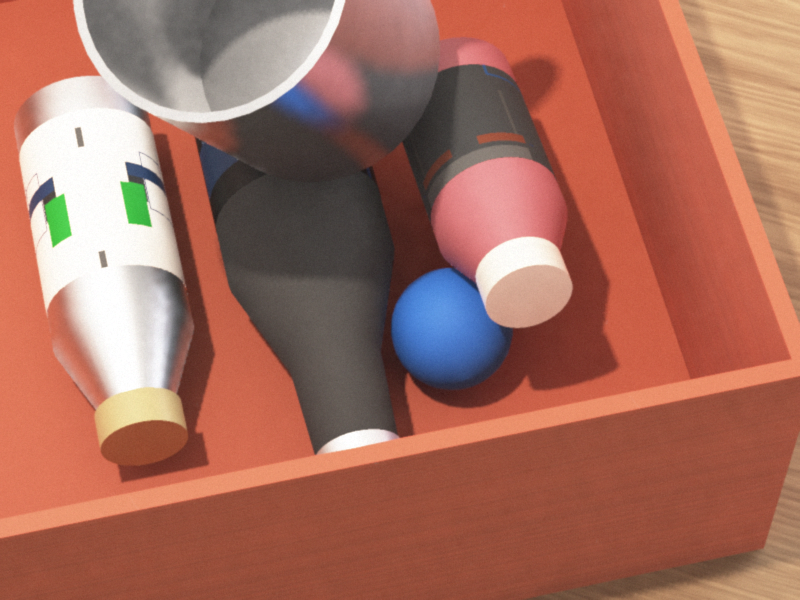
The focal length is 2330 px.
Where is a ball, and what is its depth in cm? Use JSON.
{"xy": [447, 332], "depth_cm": 79.7}
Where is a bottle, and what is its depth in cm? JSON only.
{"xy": [491, 186], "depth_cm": 78.2}
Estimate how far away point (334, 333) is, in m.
0.788
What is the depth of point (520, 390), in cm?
83.0
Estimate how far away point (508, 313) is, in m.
0.781
